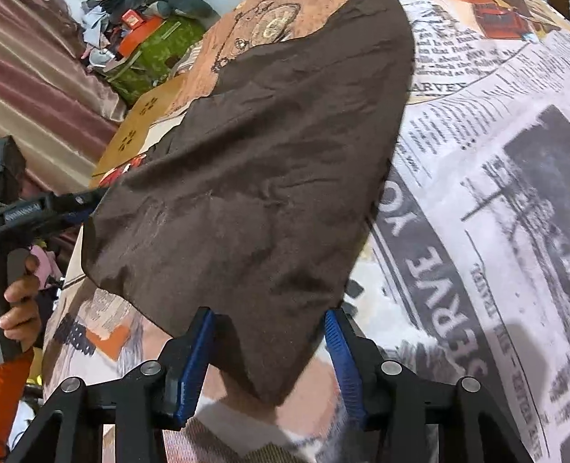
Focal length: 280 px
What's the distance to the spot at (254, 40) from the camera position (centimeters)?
Approx. 44.3cm
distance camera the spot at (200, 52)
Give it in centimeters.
Approx. 57.0cm
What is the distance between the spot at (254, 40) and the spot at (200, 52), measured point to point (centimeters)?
Approx. 21.4cm
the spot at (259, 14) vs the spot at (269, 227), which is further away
The spot at (259, 14)
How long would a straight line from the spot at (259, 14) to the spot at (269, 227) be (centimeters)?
Approx. 55.9cm
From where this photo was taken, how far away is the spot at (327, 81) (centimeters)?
Approx. 16.4cm
